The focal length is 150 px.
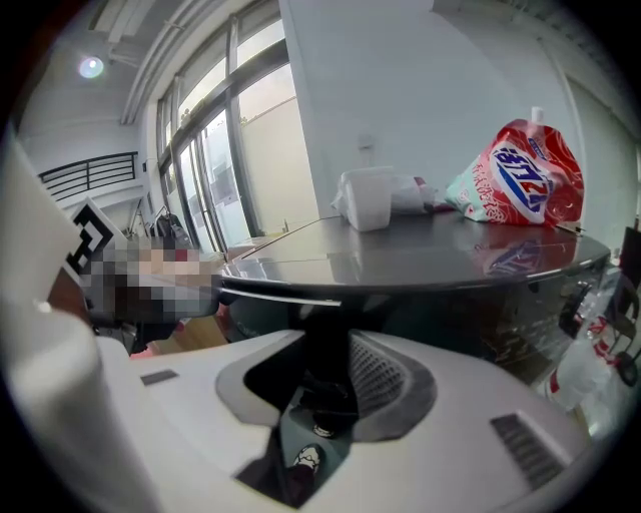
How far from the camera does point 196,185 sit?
1.711 meters

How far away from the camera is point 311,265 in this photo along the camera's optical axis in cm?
14.2

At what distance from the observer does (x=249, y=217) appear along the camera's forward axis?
1.601 metres

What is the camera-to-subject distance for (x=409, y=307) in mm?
87

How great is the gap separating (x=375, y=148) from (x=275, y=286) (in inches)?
38.46

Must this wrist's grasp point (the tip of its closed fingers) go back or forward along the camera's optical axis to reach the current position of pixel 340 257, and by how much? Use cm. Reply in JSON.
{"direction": "forward", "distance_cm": 4.1}

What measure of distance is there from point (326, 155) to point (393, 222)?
85.0 cm

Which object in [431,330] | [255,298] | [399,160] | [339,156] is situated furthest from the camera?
[339,156]

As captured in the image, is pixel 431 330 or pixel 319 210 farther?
pixel 319 210

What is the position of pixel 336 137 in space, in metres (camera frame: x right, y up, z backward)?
(0.055, 0.730, -0.813)

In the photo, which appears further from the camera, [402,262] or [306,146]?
[306,146]

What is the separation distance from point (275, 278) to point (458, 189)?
14.17 inches

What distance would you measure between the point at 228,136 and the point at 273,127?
24.90 inches

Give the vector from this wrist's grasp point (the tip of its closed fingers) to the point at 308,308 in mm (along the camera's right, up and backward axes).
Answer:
(-7, 11, -5)

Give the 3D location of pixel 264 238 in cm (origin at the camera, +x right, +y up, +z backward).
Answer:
(-61.3, 14.2, -141.4)

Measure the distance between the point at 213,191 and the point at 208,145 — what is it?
26.46 inches

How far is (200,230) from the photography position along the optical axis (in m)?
2.046

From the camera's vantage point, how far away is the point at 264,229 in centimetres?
164.0

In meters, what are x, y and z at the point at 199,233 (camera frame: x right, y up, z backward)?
(-2.149, 0.329, -2.086)

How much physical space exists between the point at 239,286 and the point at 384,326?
140 mm

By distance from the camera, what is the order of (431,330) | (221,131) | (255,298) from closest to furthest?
(431,330)
(255,298)
(221,131)

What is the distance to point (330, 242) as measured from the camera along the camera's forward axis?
199 mm

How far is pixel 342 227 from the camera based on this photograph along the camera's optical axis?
294 mm

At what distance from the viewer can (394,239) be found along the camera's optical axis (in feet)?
0.532

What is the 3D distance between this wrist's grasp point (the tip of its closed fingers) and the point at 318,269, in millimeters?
48

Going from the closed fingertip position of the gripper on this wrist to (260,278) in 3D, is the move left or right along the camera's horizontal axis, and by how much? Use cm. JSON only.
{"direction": "left", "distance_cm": 5.6}

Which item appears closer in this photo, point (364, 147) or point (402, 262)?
point (402, 262)
